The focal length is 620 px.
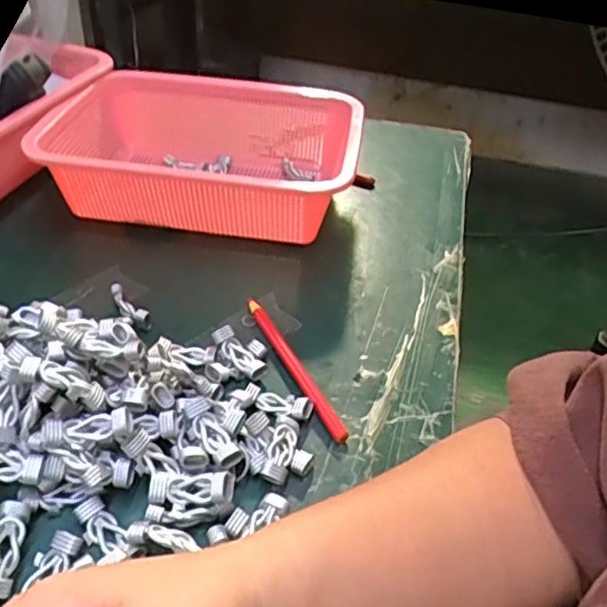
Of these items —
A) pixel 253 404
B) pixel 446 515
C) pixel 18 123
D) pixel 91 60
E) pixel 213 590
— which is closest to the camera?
pixel 213 590

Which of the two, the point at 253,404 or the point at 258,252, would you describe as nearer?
the point at 253,404

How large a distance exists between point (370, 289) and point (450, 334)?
0.240ft

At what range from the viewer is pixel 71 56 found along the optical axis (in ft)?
2.03

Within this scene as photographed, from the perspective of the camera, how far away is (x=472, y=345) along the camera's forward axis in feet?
4.98

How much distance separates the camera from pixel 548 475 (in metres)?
0.28

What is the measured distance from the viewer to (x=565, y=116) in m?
2.05

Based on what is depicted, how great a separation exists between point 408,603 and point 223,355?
0.678ft

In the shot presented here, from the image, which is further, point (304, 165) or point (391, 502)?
point (304, 165)

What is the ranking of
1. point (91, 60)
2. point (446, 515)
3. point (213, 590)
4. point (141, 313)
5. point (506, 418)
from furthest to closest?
point (91, 60) → point (141, 313) → point (506, 418) → point (446, 515) → point (213, 590)

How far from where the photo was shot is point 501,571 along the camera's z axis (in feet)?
0.88

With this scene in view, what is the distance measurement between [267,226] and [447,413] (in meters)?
0.21

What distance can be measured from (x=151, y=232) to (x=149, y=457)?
0.24 metres

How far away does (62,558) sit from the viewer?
1.004 ft

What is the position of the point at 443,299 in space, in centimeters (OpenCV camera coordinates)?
(11.0, -0.3, 48.8)

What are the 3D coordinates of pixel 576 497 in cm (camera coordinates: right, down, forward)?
(12.0, 8.6, 27.5)

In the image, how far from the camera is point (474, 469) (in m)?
0.29

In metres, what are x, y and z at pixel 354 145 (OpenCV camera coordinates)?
(0.042, -0.130, 0.513)

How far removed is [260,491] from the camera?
34.7 cm

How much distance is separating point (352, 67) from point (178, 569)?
1.91 meters

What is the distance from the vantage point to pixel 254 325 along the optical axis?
0.45 metres

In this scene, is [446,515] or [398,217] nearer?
[446,515]

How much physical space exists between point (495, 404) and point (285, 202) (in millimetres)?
1046
